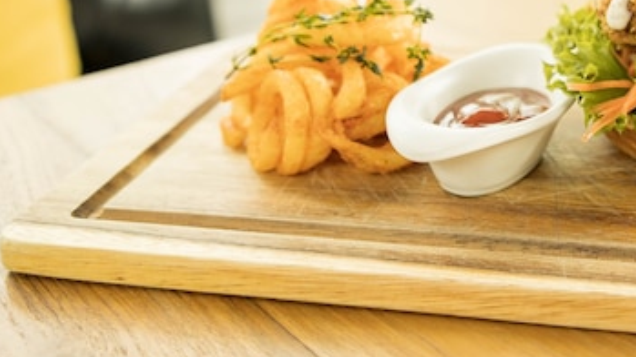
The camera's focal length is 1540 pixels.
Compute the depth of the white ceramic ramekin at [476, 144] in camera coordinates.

60.5 centimetres

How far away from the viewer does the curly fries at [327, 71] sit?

66.1 centimetres

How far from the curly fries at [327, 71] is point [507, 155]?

9.3 centimetres

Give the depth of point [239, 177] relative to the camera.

65.0 centimetres

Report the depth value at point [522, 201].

62.4 centimetres

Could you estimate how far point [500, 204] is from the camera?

62.2 centimetres

